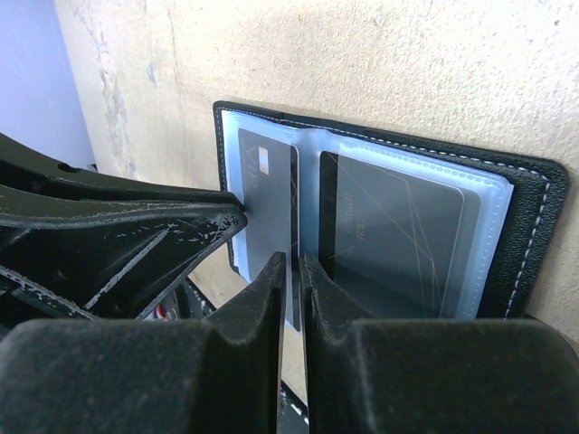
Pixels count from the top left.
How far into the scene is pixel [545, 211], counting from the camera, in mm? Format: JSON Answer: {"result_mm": 79}
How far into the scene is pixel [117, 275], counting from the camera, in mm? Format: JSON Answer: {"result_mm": 157}
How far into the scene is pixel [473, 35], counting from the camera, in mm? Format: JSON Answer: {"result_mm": 85}
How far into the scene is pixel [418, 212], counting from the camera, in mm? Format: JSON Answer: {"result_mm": 102}
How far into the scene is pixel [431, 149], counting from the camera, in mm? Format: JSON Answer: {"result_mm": 99}
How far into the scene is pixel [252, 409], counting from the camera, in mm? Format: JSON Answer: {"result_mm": 61}
